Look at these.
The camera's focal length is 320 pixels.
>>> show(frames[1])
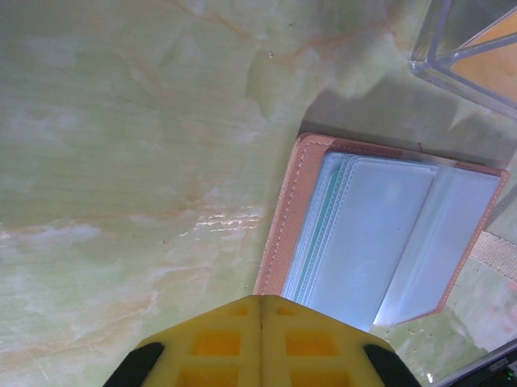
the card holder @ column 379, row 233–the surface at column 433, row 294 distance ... 0.089 m
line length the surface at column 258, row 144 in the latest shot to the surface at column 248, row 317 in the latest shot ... 0.057 m
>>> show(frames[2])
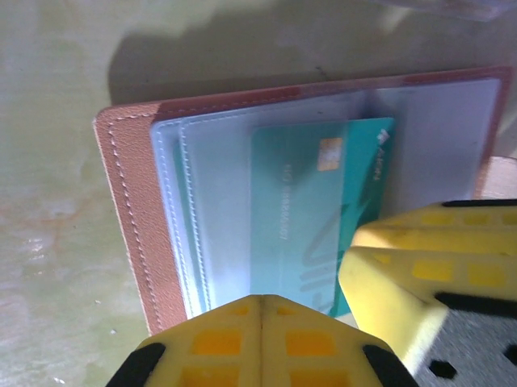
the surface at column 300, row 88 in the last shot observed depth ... 0.097 m
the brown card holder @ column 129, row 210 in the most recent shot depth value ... 0.091 m
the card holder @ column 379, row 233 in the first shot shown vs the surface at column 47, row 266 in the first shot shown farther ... the card holder @ column 379, row 233 in the first shot shown
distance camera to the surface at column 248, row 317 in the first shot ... 0.076 m
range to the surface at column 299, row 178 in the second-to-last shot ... 0.116 m
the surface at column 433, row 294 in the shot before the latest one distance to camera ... 0.197 m
